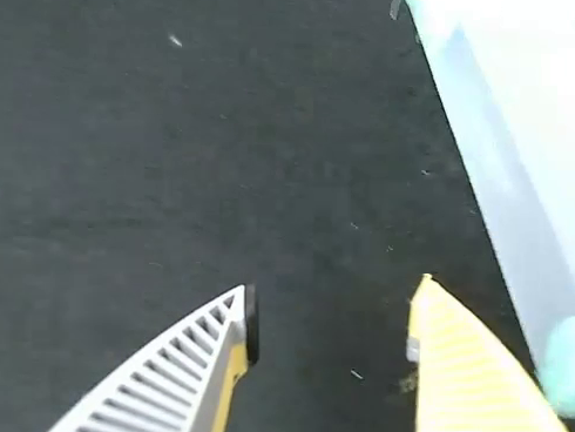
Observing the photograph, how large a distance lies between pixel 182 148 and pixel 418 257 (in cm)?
11.4

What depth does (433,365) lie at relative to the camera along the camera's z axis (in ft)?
0.326

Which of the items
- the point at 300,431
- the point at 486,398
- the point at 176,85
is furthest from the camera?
the point at 176,85

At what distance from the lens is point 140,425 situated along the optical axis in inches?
3.33

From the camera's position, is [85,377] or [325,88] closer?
[85,377]

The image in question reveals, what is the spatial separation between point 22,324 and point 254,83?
14.8 cm

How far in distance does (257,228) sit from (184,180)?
0.040 meters

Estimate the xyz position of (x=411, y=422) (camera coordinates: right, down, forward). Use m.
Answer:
(0.044, 0.073, 0.191)

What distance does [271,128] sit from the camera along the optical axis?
249 mm

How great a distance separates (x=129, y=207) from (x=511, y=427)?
0.178 metres

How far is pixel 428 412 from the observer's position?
0.086 meters

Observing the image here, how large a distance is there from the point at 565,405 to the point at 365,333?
0.082m

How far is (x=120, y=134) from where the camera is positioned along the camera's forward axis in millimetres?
242

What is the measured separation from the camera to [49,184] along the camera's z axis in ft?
0.747

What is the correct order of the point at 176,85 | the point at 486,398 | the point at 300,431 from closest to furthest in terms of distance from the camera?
the point at 486,398 → the point at 300,431 → the point at 176,85

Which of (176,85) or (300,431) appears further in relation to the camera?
(176,85)

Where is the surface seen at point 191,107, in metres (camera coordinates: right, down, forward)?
(-0.045, -0.052, 0.253)

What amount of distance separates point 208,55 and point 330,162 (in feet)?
0.285

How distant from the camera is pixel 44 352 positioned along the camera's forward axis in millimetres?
193

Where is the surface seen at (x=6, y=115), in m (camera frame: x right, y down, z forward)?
(-0.129, -0.046, 0.244)

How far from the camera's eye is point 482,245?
226 millimetres

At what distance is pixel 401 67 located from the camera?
272 millimetres

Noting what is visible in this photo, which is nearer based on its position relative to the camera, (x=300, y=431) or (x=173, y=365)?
(x=173, y=365)
